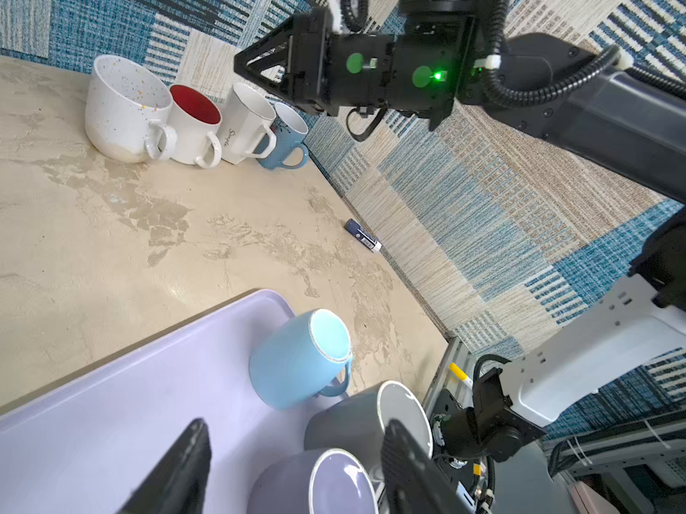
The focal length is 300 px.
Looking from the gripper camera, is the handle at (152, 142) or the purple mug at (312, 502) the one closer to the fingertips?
purple mug

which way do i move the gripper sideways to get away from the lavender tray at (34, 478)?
right

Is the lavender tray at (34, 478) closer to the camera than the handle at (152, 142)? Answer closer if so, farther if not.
closer

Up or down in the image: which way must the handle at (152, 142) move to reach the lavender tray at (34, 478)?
down

